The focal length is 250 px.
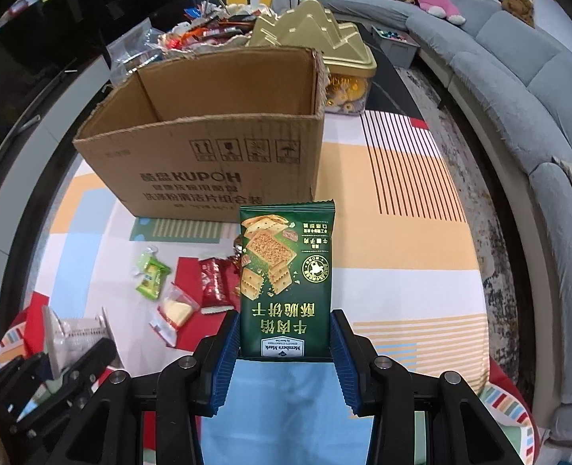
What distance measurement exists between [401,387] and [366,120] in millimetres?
405

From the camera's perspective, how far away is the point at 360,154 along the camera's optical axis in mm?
335

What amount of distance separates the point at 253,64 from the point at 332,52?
13.2 cm

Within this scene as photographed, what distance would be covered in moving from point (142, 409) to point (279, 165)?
17.6 cm

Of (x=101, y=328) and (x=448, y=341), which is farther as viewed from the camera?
(x=448, y=341)

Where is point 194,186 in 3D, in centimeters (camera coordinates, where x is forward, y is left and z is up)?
(21.9, 8.7, 4.5)

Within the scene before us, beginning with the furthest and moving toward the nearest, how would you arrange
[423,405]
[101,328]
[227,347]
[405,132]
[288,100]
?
[405,132] → [288,100] → [101,328] → [227,347] → [423,405]

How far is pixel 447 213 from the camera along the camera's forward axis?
291 mm

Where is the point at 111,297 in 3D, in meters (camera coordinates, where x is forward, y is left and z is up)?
(0.250, 0.226, -0.080)

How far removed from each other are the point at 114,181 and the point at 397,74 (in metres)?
0.621

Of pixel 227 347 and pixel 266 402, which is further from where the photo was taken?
pixel 266 402

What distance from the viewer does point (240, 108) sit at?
11.52 inches

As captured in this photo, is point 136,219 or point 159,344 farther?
point 136,219

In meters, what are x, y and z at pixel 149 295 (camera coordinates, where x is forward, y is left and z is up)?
(0.242, 0.157, -0.070)

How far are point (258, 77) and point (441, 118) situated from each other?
1211mm

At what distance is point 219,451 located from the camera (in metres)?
0.172

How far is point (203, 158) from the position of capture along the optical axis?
0.182 m

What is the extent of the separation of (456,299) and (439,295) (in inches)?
1.07

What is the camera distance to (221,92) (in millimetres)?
269

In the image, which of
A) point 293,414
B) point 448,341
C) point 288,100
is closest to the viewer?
point 293,414

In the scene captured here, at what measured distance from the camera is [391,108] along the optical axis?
393mm

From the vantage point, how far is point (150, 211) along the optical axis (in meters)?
0.273

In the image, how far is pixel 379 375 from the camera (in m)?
0.068
